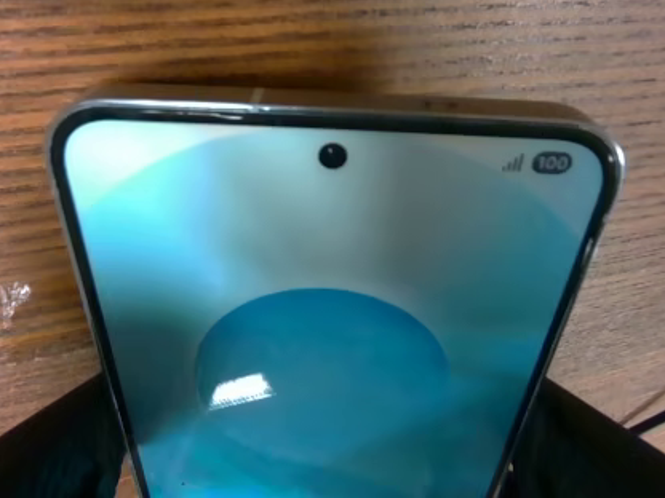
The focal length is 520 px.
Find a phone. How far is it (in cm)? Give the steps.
Position in the image: (331, 240)
Endpoints: (84, 289), (575, 293)
Size in the image = √((575 − 84)² + (293 − 289)²) = 491 px
Physical size ≈ 6.6 cm
Distance = focal length × physical size ÷ size in the image = 520 × 6.6 ÷ 491 = 7.0 cm
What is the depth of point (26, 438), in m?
0.066
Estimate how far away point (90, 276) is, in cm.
6.7
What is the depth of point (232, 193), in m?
0.061
